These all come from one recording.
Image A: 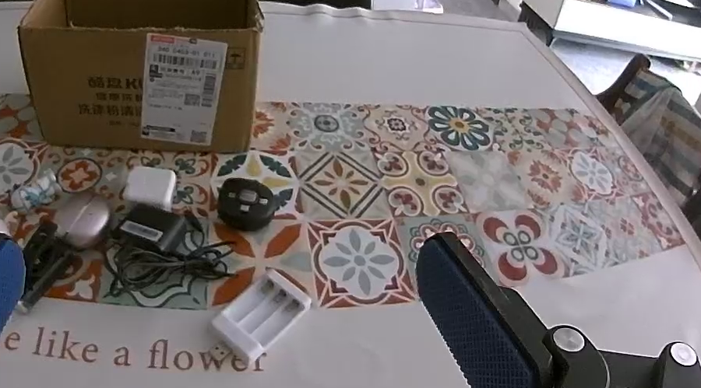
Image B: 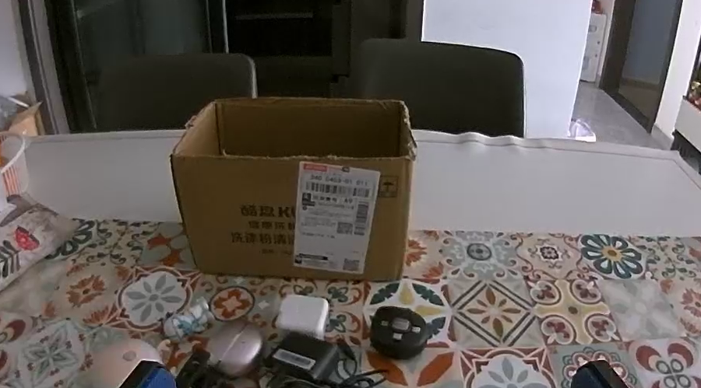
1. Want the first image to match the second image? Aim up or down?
Up
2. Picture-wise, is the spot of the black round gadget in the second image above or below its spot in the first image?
Below
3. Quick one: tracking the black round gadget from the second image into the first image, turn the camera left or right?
Left
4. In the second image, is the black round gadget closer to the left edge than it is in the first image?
No
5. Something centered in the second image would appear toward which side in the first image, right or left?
Left
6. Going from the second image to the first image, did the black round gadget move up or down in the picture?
Up
